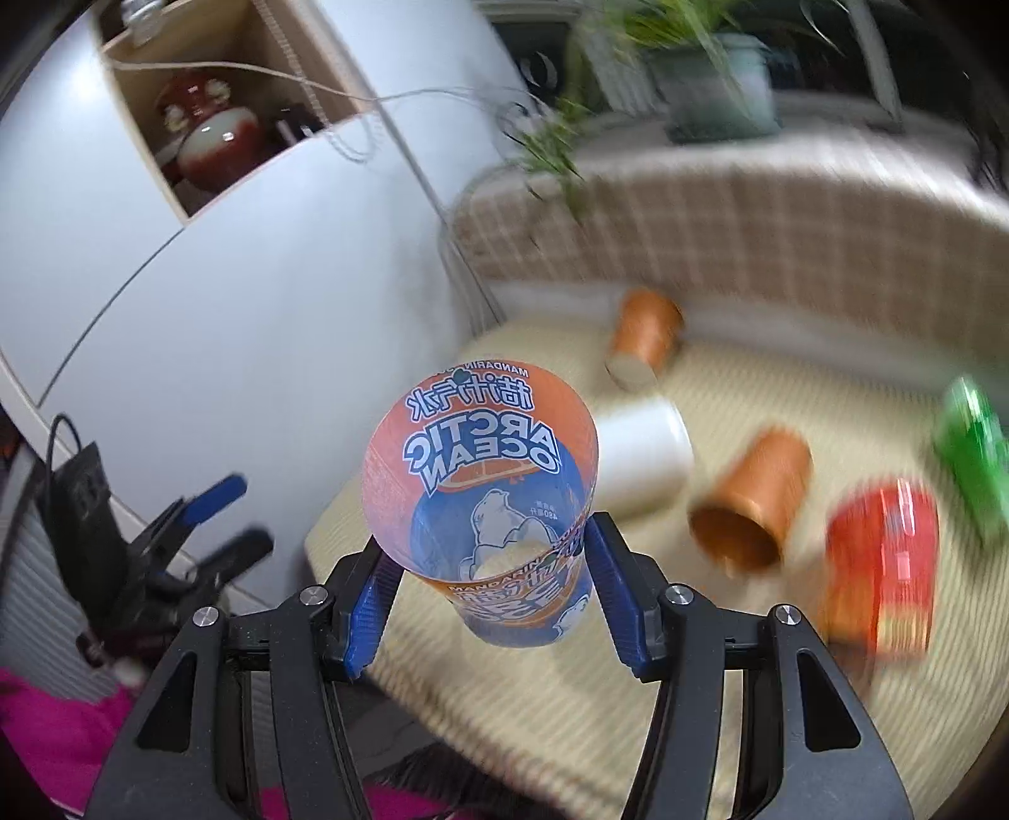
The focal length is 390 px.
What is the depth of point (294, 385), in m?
0.470
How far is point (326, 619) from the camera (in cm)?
7.2
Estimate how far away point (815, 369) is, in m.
0.277
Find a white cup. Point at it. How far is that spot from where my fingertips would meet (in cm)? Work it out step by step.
Where the fingertips would meet: pixel (500, 526), depth: about 12.9 cm
White cup: pixel (646, 453), depth: about 24.0 cm
Ahead = object depth - fingertip depth = 24.0 - 12.9 = 11.1 cm
Right of the fingertips: about 9.6 cm
Down from the fingertips: about -1.4 cm
Distance = sqrt(ahead^2 + right^2 + down^2) = sqrt(11.1^2 + 9.6^2 + (-1.4)^2) = 14.7 cm
